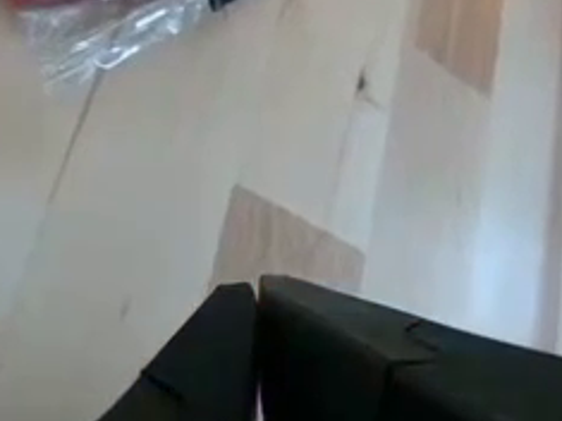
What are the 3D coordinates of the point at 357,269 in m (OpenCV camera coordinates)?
(0.021, 0.017, 0.228)

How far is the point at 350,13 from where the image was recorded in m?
0.247

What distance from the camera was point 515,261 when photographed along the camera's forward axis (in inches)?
11.12

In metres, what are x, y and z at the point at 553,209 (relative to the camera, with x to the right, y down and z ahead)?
(0.100, -0.001, 0.304)

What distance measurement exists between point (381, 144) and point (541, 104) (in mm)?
98

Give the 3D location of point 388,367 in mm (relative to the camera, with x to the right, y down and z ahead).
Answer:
(9, 14, 70)

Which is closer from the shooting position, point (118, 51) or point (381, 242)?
point (118, 51)

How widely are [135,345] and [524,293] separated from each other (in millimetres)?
159

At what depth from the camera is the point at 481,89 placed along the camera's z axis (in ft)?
0.940

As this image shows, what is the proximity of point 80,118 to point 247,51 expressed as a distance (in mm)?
59

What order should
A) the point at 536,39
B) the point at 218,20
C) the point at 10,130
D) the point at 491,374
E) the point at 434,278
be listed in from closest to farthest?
the point at 491,374 → the point at 10,130 → the point at 218,20 → the point at 434,278 → the point at 536,39

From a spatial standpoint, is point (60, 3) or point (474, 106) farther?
point (474, 106)

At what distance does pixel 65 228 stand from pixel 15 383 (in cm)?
3.5

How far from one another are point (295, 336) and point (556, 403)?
34 millimetres

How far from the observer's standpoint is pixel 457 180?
0.880 feet

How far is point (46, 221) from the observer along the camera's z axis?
16.5 cm

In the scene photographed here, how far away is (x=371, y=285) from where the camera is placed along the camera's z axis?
0.756 feet

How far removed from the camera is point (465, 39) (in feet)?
0.936

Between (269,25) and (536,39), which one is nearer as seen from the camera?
(269,25)

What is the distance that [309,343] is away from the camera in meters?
0.084

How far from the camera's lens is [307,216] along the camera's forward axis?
0.721 ft

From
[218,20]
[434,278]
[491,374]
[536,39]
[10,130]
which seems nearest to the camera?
[491,374]

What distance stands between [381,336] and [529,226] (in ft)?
0.741
